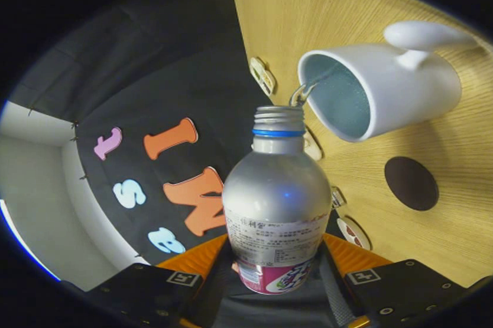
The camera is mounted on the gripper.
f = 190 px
To pick up the bottle, how wide is it across, in mm?
=> About 59 millimetres
what is distance of the bottle to the camera
Report lengths in mm.
=> About 92 millimetres
